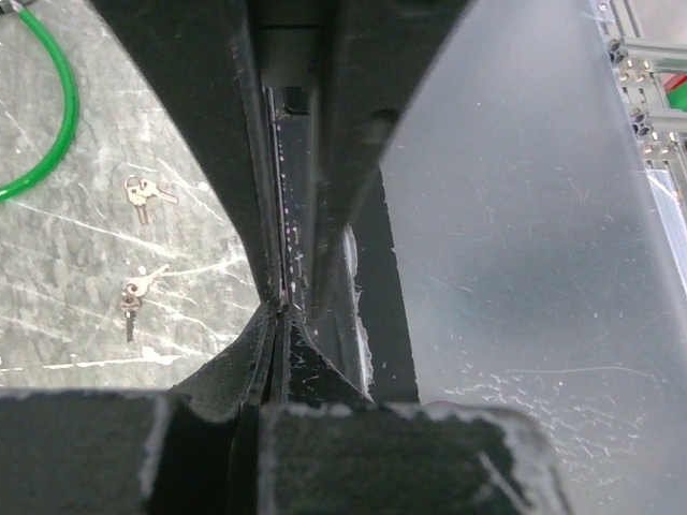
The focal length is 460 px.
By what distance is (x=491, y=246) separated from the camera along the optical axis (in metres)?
0.549

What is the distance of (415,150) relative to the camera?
21.96 inches

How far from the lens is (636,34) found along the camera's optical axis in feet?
2.438

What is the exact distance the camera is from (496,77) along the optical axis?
0.632 m

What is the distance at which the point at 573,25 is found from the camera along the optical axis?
2.332 feet

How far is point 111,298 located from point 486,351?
1.260ft

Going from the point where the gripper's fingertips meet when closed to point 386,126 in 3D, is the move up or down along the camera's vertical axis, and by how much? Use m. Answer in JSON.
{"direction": "up", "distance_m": 0.047}

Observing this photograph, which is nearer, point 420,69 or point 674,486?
point 420,69

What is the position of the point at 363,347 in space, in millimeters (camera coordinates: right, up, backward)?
(19, -90, -467)

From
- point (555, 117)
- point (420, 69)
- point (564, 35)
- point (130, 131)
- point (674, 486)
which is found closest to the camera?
point (420, 69)

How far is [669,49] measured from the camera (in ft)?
2.360

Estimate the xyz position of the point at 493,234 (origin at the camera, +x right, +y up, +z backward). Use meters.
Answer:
(0.172, 0.027, -0.555)

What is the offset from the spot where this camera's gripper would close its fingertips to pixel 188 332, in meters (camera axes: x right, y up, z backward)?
(-0.126, -0.052, -0.277)

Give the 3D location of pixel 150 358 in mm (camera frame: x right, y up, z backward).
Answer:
(-176, -93, -408)

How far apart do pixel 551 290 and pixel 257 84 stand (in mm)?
534

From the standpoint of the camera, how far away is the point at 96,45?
1.580 feet

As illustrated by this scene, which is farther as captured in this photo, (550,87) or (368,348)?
(550,87)

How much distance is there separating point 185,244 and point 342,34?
1.315 ft

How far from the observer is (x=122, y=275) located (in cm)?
42.2

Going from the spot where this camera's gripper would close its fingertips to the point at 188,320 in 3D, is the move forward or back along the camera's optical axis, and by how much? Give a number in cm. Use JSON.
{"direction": "forward", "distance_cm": 28.0}

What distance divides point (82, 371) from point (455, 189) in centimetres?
43.8

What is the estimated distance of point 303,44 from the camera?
0.098 metres

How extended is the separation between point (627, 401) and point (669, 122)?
39.4 cm

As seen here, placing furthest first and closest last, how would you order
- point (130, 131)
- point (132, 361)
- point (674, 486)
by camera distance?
1. point (674, 486)
2. point (130, 131)
3. point (132, 361)

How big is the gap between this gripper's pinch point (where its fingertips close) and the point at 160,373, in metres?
0.310

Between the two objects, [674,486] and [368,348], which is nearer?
[368,348]
